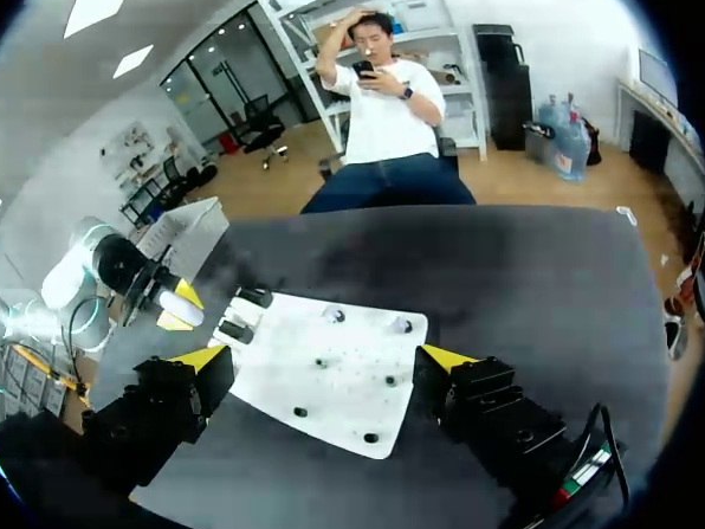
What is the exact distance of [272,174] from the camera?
103.61 inches

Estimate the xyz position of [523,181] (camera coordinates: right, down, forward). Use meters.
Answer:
(1.169, -0.548, 1.340)

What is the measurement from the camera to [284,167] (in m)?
2.67

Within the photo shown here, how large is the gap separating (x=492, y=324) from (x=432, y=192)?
0.62m

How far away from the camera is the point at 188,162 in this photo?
12.750ft

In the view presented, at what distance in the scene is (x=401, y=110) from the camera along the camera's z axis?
0.92m

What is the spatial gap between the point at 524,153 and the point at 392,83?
1.44 metres

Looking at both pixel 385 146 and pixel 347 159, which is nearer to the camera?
pixel 385 146

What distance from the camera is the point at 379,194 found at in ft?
3.06

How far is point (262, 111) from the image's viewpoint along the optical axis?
237.5 centimetres

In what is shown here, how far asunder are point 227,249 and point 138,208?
13.670ft

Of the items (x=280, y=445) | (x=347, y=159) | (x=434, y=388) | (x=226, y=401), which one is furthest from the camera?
(x=347, y=159)

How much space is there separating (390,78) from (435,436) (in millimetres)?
1074

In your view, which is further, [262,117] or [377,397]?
[262,117]

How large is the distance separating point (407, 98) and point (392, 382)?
1.04 m

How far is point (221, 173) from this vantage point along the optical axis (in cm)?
354.5

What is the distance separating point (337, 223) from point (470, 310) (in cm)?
26.2

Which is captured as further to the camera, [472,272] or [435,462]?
[472,272]

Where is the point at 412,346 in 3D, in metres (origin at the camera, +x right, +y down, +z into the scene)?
(0.063, 0.084, 0.246)

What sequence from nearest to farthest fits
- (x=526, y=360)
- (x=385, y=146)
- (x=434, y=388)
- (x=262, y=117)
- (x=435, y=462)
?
(x=434, y=388) < (x=435, y=462) < (x=526, y=360) < (x=385, y=146) < (x=262, y=117)

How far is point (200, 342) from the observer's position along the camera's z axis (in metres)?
0.35

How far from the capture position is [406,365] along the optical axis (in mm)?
235

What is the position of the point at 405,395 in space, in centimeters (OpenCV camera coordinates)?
(5.3, 12.6, 21.5)
